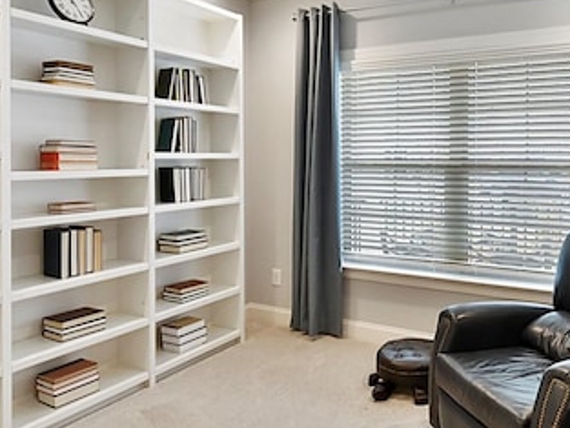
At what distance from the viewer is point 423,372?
2990 mm

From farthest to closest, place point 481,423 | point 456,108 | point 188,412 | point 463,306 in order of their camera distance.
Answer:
point 456,108
point 188,412
point 463,306
point 481,423

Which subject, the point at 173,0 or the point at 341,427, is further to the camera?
the point at 173,0

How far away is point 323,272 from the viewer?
403 centimetres

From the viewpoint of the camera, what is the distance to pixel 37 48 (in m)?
2.96

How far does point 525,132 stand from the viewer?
330 cm

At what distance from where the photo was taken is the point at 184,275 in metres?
4.04

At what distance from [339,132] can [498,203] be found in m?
1.22

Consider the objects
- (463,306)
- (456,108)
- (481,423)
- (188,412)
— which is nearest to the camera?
(481,423)

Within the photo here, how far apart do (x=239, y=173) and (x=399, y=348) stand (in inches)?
62.2

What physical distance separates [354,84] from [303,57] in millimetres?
417

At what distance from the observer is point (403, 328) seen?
12.8 ft

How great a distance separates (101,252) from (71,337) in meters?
0.44

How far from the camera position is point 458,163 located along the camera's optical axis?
356cm

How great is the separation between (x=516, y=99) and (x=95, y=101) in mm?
2515

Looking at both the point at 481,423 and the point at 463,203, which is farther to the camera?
the point at 463,203

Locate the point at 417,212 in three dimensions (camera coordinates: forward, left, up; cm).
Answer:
(379, -93, 2)

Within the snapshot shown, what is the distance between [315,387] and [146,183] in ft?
4.91

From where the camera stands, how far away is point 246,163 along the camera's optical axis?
177 inches

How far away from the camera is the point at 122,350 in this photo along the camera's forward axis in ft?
11.4

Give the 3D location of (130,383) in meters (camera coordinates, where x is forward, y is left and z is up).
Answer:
(3.24, 0.82, -0.90)

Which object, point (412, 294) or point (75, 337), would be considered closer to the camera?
point (75, 337)

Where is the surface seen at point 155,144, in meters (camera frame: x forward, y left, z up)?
(3.48, 0.77, 0.43)
